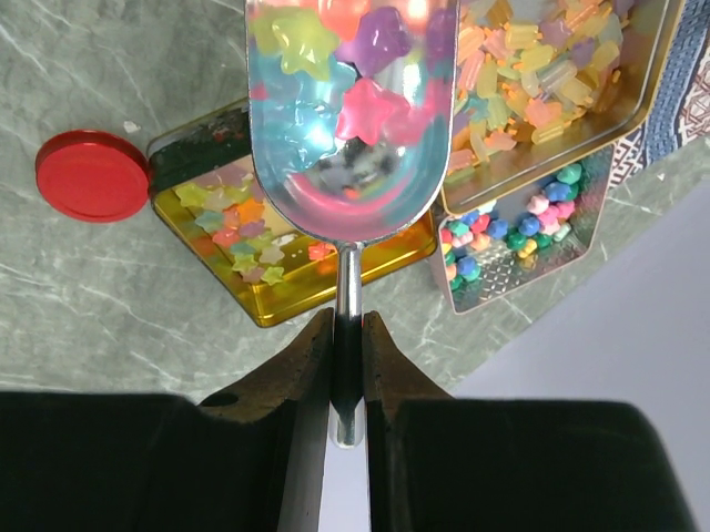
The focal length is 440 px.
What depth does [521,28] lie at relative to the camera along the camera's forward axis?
0.991 ft

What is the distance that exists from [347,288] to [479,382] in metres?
0.716

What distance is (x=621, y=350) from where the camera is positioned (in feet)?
2.050

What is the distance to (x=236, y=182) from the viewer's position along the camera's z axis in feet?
1.019

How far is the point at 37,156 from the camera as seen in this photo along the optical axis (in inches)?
10.20

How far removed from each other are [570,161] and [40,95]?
0.365 m

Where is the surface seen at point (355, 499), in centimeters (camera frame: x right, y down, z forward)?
(-1.4, 39.1, 72.1)

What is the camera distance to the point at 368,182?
0.439ft

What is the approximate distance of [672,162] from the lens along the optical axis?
509 millimetres

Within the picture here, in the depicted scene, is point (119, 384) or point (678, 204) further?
point (678, 204)

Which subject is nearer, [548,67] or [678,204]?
[548,67]

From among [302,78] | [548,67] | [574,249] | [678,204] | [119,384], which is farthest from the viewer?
[678,204]

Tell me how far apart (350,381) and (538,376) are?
0.666m

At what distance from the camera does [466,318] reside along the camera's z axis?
0.618 meters

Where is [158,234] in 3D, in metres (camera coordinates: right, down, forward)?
(-0.157, -0.023, 0.333)

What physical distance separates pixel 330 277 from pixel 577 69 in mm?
261

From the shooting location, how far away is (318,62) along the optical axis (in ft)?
0.400

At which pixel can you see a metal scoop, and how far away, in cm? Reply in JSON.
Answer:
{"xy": [353, 111], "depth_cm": 12.7}
